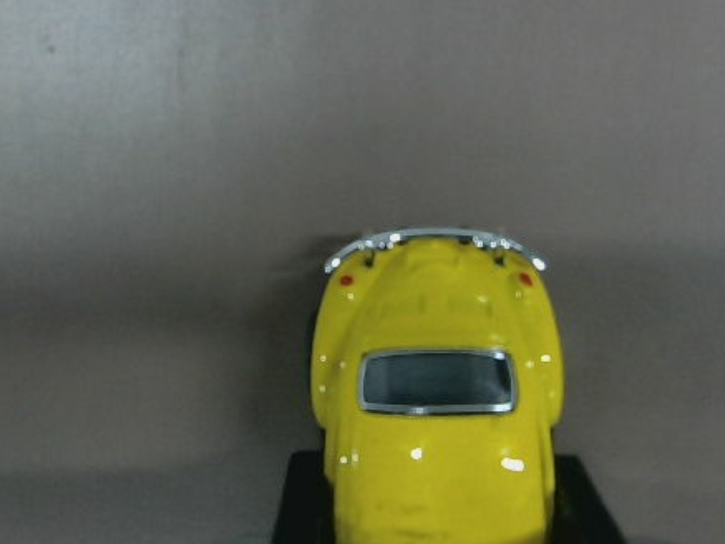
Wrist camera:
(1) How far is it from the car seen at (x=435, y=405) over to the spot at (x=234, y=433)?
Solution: Around 5.7 centimeters, point to point.
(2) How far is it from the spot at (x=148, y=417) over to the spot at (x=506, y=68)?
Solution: Around 10.7 centimeters, point to point.
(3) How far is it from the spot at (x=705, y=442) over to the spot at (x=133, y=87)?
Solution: Around 14.1 centimeters, point to point.
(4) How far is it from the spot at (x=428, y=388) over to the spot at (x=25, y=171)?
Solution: Around 9.8 centimeters, point to point.
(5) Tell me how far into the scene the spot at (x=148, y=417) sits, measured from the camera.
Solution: I'd say 17.2 centimeters.
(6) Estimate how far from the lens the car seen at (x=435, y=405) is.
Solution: Roughly 13.2 centimeters from the viewpoint.
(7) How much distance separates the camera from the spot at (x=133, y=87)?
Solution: Estimated at 15.8 centimeters.
